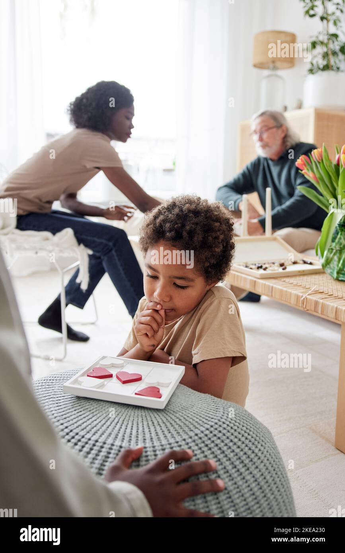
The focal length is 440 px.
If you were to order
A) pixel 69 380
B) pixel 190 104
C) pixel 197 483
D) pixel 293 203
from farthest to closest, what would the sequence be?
pixel 190 104 > pixel 293 203 > pixel 69 380 > pixel 197 483

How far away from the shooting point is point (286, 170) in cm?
272

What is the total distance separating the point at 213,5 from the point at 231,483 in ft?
13.3

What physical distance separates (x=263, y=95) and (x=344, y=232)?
8.84 feet

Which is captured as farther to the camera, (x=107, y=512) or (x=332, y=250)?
(x=332, y=250)

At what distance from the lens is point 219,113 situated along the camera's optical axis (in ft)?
12.8

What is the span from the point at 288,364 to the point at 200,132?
2571 millimetres

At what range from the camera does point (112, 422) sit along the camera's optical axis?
641 millimetres

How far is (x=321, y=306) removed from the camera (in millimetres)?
1217

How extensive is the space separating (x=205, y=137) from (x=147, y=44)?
0.87m

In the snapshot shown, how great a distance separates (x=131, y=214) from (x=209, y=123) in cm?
219

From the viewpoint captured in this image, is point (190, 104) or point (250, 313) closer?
point (250, 313)

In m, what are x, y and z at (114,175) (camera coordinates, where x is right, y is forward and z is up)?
(-0.25, 1.90, 0.44)

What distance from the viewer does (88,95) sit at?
2.00 m

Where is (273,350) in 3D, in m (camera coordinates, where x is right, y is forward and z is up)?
(0.46, 1.99, -0.33)

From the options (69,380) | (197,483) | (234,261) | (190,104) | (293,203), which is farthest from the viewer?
(190,104)

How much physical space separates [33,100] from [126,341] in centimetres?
286

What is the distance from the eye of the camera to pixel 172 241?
2.98ft

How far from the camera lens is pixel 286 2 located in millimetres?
3832

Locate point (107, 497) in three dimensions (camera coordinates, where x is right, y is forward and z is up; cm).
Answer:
(-6, 41, -21)

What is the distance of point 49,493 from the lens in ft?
1.10

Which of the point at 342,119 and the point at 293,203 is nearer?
the point at 293,203

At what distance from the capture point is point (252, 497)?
59cm
